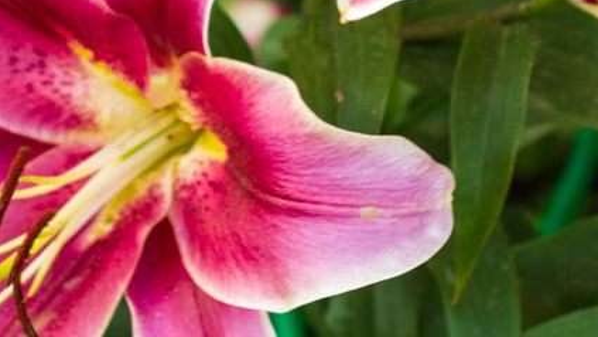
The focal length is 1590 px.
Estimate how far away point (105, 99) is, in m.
0.53
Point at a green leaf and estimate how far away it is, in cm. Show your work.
Pixel: (487, 129)
Edges: (455, 296), (501, 24)
Span in the image = √((501 − 455)² + (296 − 24)²) = 276 px
Actual span ≈ 9.1 cm
Distance = focal length × actual span / span in the image = 1590 × 9.1 / 276 = 52.4 cm
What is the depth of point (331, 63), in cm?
51.8
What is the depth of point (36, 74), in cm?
51.8
